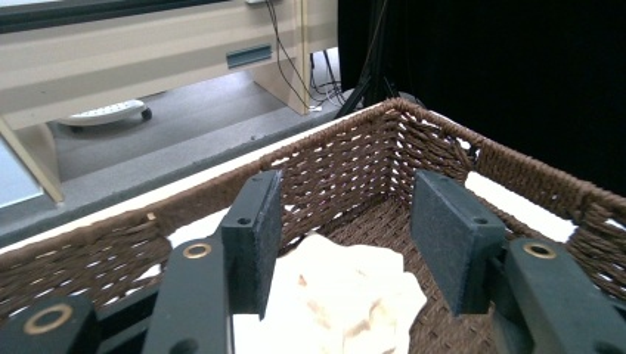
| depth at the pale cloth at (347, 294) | 0.238 m |
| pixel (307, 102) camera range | 1.734 m |
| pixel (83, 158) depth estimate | 1.484 m |
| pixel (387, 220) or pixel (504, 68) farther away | pixel (504, 68) |
